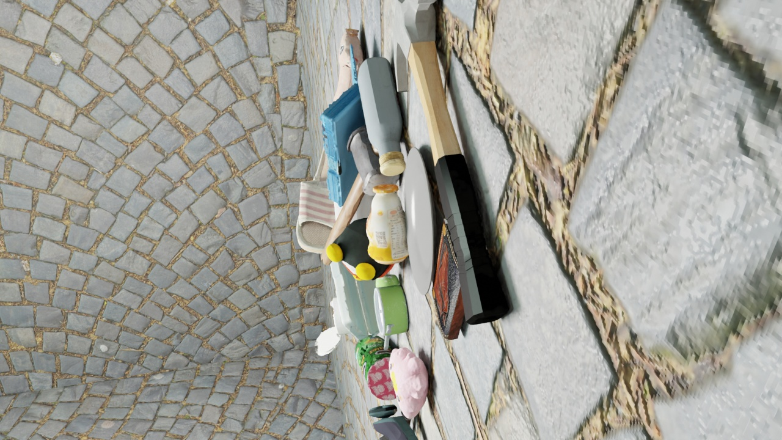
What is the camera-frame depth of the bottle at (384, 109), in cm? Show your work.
Opposite edges: (371, 57), (395, 176)
Real size across the view ≈ 16.7 cm
Apparent size = √((395 − 371)² + (176 − 57)²) = 121 px
Focal length ≈ 560 px
Depth = focal length × real size / apparent size = 560 × 16.7 / 121 = 77.3 cm
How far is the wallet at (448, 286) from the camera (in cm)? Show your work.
Opposite edges: (444, 220), (458, 336)
Real size across the view ≈ 12.2 cm
Apparent size = √((458 − 444)² + (336 − 220)²) = 117 px
Depth = focal length × real size / apparent size = 560 × 12.2 / 117 = 58.4 cm
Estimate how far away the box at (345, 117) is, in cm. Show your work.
Opposite edges: (352, 47), (339, 206)
Real size across the view ≈ 26.7 cm
Apparent size = √((352 − 339)² + (206 − 47)²) = 160 px
Depth = focal length × real size / apparent size = 560 × 26.7 / 160 = 93.5 cm
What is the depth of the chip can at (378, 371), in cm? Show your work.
Opposite edges: (377, 335), (381, 399)
Real size across the view ≈ 11.6 cm
Apparent size = √((381 − 377)² + (399 − 335)²) = 64 px
Depth = focal length × real size / apparent size = 560 × 11.6 / 64 = 101.5 cm
